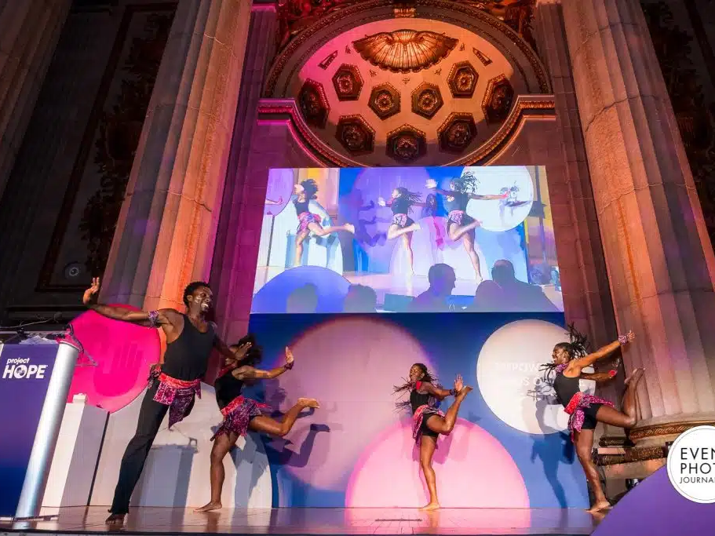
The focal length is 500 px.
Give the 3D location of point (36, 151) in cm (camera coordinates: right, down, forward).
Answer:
(-717, -262, 1136)

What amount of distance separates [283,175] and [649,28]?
912 cm

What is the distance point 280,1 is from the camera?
38.8ft

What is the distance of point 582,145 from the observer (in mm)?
9570

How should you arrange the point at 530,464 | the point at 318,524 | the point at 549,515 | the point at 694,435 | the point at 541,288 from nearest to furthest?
1. the point at 694,435
2. the point at 318,524
3. the point at 549,515
4. the point at 530,464
5. the point at 541,288

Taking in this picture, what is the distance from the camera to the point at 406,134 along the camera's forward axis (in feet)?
49.0

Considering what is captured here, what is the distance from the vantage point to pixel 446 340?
25.3 ft

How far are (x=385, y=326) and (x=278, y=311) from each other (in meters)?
1.75

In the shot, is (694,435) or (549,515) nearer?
(694,435)

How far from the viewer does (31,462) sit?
3.19 metres

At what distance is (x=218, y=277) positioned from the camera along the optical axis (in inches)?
351

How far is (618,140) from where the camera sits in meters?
6.45

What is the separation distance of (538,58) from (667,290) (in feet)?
25.3

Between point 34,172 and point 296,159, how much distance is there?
5.74 meters

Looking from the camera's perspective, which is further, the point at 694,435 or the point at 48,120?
the point at 48,120

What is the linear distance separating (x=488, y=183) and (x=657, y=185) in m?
3.13

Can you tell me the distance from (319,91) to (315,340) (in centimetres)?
804

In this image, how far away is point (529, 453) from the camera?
6680mm

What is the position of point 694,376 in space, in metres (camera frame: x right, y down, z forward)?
(3.45, 1.11, 4.99)

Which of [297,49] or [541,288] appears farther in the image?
[297,49]

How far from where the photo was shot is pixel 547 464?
6549 millimetres

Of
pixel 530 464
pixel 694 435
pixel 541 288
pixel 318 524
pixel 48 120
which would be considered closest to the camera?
pixel 694 435

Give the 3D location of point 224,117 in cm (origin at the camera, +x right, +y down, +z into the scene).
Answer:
(-199, -226, 753)
